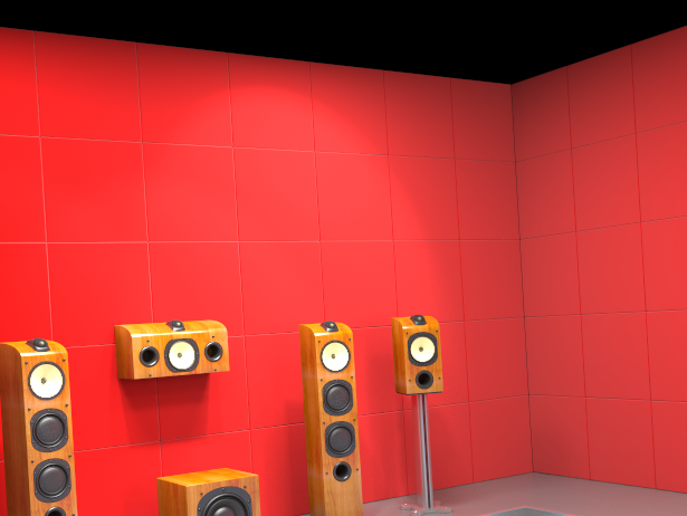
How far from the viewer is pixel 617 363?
18.6 feet

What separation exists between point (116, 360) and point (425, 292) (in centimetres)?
193

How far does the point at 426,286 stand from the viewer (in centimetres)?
592

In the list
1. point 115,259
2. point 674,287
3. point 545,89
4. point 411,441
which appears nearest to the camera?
point 115,259

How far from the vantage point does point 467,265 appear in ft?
20.0

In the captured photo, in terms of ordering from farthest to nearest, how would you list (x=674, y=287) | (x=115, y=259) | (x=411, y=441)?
(x=411, y=441) > (x=674, y=287) > (x=115, y=259)

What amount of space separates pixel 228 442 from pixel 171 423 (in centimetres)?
33

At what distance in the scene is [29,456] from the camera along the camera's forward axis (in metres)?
4.07

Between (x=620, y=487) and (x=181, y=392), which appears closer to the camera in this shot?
(x=181, y=392)

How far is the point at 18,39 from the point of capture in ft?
15.6

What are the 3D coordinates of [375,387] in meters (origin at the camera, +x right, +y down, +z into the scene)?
(0.19, 0.74, 5.67)

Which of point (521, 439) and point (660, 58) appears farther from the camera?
point (521, 439)

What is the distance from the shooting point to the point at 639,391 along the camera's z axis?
18.1ft

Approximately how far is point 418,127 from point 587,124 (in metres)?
1.00

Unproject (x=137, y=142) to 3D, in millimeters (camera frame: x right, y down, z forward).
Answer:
(-1023, -573, 5037)

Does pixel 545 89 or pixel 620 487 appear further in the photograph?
pixel 545 89

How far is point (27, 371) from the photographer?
161 inches

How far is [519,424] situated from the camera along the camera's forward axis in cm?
624

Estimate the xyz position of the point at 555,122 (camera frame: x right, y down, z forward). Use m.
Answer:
(1.30, -0.83, 6.08)

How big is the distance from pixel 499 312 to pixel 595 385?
0.78 metres

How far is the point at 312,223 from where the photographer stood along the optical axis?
5.54m

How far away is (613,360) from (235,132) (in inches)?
98.9

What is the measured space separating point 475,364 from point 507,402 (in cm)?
36
